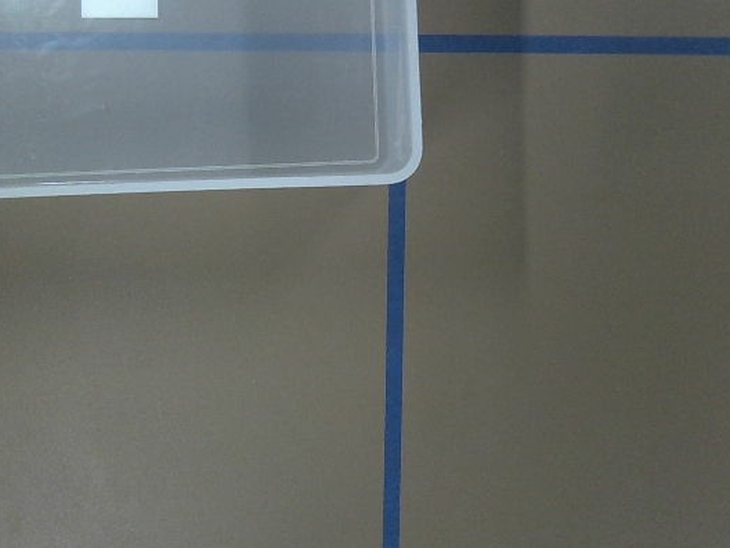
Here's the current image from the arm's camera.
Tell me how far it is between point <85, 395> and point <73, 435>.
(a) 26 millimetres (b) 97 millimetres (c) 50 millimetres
(a)

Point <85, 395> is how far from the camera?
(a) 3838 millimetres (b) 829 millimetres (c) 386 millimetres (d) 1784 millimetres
(c)

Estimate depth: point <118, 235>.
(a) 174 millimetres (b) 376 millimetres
(b)

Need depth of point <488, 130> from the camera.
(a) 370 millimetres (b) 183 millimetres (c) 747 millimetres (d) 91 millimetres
(a)

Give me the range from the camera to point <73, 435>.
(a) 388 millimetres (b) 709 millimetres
(a)

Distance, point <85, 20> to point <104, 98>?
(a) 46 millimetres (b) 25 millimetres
(a)

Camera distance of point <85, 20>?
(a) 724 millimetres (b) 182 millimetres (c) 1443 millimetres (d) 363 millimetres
(d)

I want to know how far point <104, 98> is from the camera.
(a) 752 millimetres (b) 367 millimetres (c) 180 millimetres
(b)

